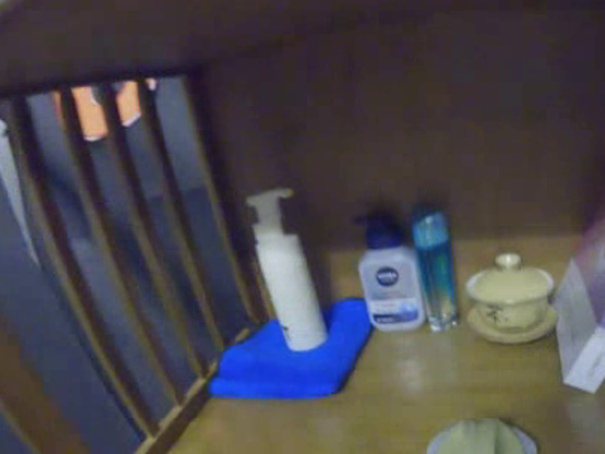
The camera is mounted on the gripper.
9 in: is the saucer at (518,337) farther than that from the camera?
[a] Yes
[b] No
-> a
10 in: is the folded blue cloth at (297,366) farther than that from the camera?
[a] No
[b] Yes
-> b
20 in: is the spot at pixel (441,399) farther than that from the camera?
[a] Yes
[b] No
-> b
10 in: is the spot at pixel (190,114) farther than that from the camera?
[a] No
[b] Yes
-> b
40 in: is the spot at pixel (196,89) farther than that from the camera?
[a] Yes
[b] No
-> b
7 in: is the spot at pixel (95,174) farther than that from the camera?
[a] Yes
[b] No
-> a
